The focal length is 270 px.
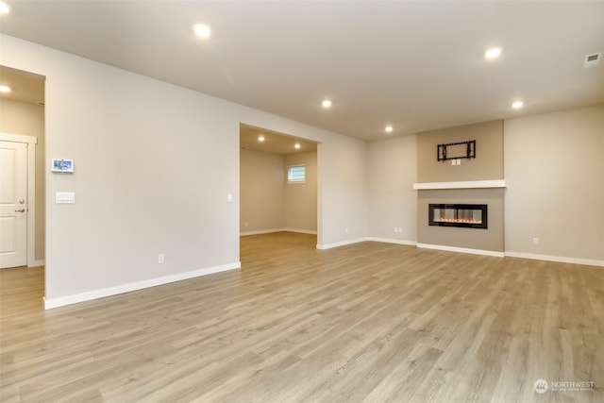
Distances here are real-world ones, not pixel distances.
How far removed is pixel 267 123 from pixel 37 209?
4.35m

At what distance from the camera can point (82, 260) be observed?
3170mm

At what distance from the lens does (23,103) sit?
4684 mm

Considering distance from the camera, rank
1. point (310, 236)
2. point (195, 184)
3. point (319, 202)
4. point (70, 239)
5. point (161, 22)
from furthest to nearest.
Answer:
point (310, 236), point (319, 202), point (195, 184), point (70, 239), point (161, 22)

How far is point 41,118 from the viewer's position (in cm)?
487

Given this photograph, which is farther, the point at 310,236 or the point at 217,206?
the point at 310,236

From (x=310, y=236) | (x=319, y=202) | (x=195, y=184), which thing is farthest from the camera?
(x=310, y=236)

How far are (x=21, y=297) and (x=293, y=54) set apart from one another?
14.1ft

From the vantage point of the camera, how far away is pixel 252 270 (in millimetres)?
4570

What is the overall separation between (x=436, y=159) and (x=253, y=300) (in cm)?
539

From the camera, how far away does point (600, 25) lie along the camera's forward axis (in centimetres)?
257

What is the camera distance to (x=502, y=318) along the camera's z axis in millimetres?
2734

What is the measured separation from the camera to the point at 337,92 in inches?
167

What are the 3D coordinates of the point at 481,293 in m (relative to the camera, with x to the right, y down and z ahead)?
(2.27, 1.16, 3.46)

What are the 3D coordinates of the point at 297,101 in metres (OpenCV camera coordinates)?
(-0.07, -1.67, 4.59)

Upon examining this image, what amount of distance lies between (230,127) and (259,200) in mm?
4995

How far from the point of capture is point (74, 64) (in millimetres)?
3137

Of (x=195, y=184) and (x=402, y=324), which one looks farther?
(x=195, y=184)

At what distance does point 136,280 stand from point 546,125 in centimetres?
745

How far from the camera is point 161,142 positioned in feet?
12.5

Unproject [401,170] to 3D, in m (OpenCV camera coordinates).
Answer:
(2.61, -0.82, 7.19)

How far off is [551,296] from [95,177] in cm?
566
